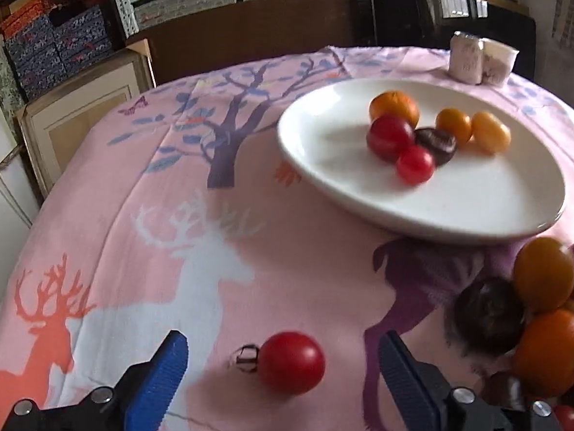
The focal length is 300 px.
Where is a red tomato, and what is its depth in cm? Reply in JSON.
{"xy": [290, 360], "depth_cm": 12.0}
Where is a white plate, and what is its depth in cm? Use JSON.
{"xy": [509, 196], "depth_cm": 18.8}
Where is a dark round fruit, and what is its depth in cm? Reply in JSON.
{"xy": [490, 310], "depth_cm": 12.2}
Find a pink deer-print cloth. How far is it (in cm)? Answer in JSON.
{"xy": [177, 220], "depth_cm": 21.8}
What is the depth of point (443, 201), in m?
0.19
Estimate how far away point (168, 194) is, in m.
0.24
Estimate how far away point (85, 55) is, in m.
0.82
